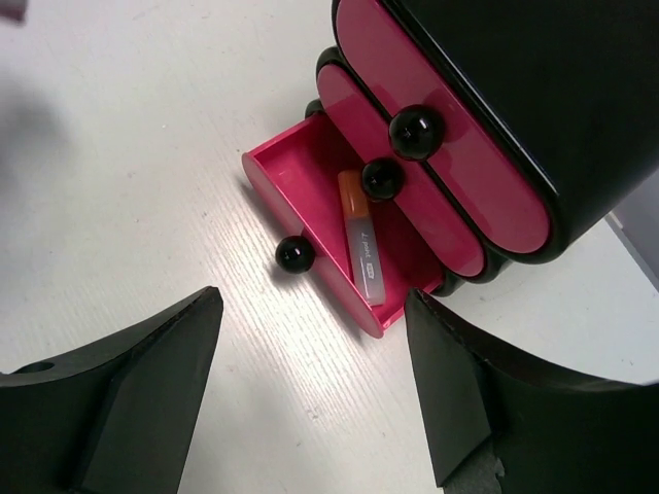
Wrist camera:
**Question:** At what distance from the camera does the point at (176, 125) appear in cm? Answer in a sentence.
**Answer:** The depth is 35.7 cm.

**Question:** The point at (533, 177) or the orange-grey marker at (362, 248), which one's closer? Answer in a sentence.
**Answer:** It looks like the point at (533, 177) is nearer.

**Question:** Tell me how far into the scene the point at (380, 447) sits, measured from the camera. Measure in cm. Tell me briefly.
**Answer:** Somewhere near 31.7 cm.

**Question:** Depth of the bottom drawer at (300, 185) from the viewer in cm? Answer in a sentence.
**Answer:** The depth is 35.0 cm.

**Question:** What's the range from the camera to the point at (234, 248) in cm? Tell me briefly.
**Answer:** Approximately 33.7 cm.

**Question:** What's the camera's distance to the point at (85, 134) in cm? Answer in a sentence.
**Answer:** I'd estimate 33.8 cm.

